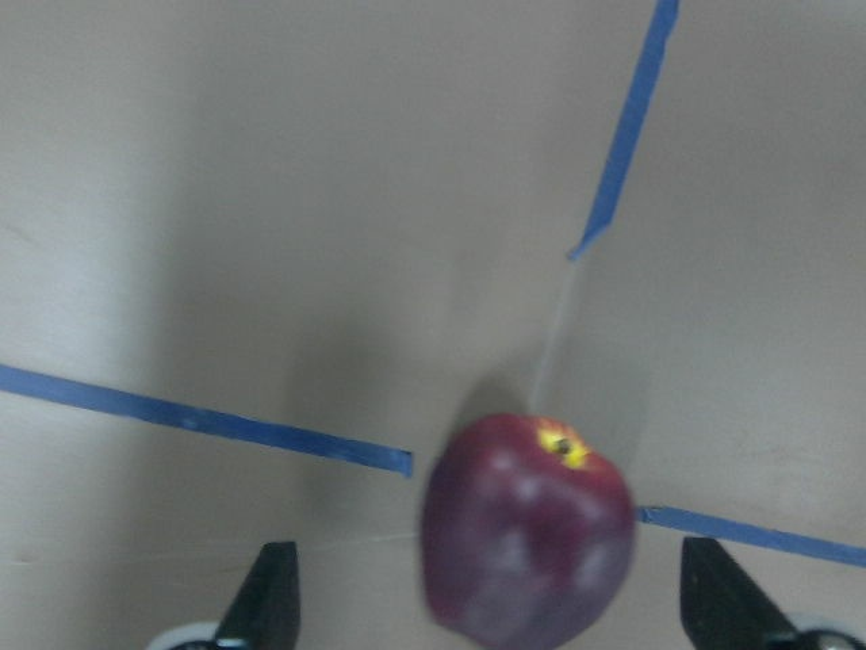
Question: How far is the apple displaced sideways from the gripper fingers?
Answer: right: 0.6 in

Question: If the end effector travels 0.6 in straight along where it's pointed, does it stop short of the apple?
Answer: yes

